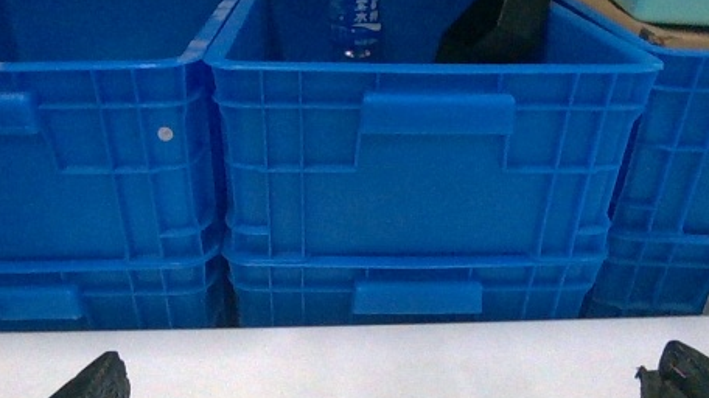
Robot, how far are your fingertips from the blue crate at (408, 156)?
Answer: approx. 36.5 centimeters
